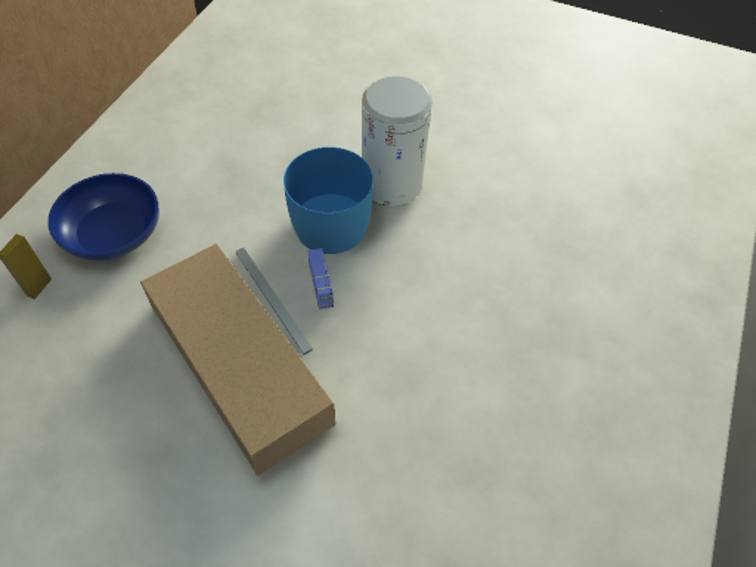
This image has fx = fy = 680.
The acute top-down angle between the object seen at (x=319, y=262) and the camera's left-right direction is 77°.
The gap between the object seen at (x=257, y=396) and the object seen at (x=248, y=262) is 1.4 cm.
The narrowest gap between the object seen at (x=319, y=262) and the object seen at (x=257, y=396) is 5.1 cm.
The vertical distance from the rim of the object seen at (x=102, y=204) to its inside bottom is 2.4 cm.
